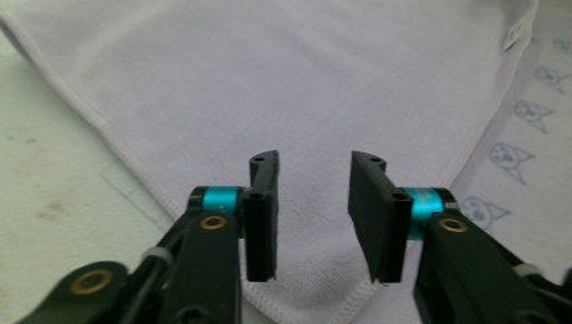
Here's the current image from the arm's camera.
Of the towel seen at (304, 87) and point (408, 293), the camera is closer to point (408, 293).
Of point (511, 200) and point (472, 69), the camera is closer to point (511, 200).
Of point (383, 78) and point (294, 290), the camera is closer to point (294, 290).
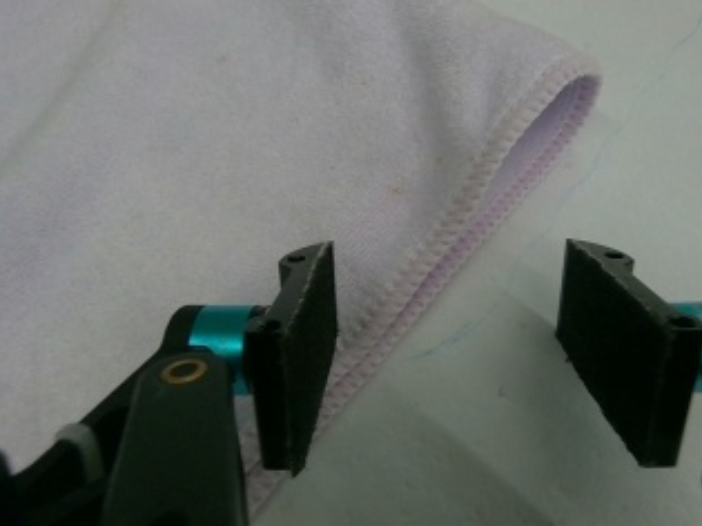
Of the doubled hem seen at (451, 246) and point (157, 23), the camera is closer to the doubled hem seen at (451, 246).
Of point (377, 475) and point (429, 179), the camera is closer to point (377, 475).
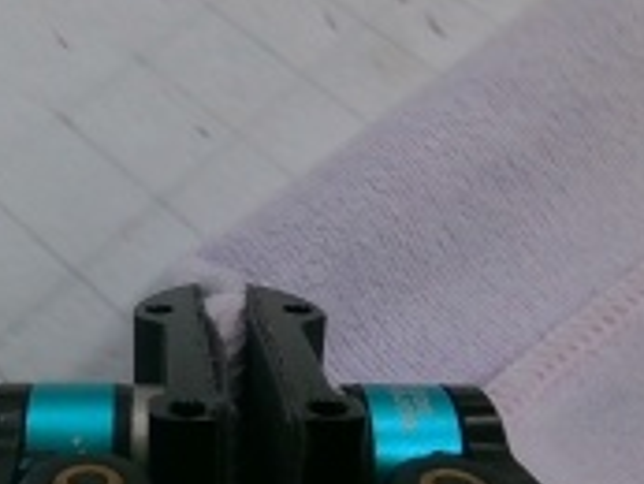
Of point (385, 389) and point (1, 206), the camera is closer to point (385, 389).
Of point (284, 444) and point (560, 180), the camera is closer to point (284, 444).
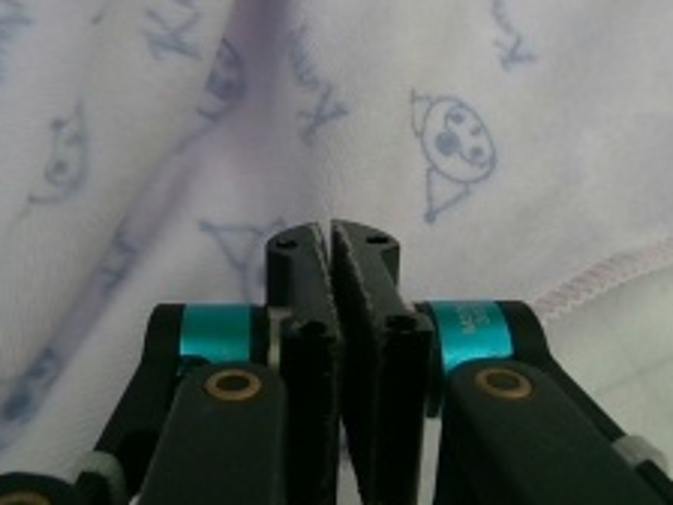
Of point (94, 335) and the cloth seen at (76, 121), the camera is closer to point (94, 335).
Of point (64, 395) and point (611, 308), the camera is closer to point (64, 395).
